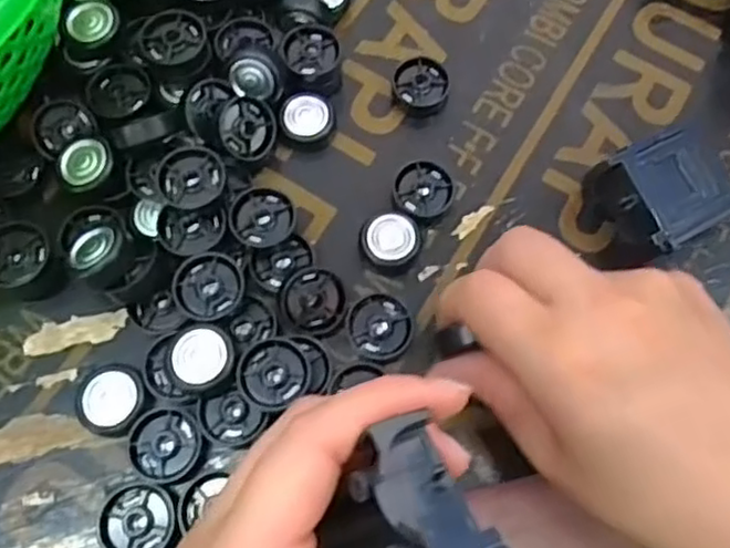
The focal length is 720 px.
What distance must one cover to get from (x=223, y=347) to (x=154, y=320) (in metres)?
0.032

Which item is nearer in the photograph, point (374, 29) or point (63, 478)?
point (63, 478)

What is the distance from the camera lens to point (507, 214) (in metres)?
0.287

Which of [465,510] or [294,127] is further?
[294,127]

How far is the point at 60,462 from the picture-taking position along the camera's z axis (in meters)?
0.254

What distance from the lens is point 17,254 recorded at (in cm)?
25.9

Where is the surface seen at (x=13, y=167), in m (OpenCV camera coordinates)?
(-0.138, -0.042, 0.285)

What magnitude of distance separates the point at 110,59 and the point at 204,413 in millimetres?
146

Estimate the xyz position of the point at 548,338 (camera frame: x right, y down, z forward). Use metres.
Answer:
(0.052, 0.018, 0.203)

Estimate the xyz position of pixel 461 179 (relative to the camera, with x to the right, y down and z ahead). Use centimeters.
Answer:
(4.0, -3.8, 29.1)

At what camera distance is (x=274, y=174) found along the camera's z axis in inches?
11.53

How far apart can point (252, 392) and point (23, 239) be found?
0.101 m

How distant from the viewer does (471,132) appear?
0.299 m

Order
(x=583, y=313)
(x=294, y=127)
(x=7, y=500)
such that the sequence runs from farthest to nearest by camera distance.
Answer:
(x=294, y=127) → (x=7, y=500) → (x=583, y=313)

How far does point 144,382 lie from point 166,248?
0.047 meters

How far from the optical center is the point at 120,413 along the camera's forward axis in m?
0.253

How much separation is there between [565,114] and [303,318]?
0.466 feet

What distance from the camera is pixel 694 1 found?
321 millimetres

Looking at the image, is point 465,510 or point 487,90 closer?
point 465,510

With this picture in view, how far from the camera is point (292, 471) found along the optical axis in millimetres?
171

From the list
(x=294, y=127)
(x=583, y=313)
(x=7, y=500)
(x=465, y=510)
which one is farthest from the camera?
(x=294, y=127)

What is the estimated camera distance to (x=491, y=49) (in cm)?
31.3

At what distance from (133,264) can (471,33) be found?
176mm
